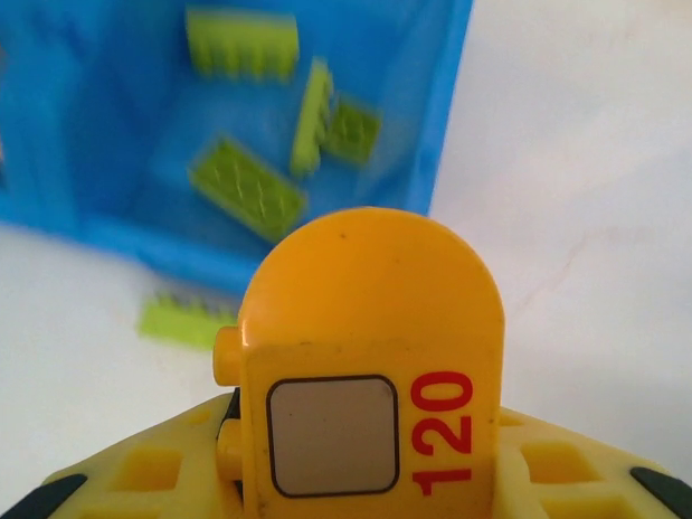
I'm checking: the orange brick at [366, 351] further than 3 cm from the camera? Yes
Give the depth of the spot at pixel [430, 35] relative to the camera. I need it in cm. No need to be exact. 22 cm
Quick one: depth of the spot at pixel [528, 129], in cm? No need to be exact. 34 cm
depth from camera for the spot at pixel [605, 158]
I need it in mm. 352 mm
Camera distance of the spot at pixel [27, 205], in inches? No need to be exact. 7 in
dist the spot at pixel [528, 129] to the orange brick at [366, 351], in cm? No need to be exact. 33 cm
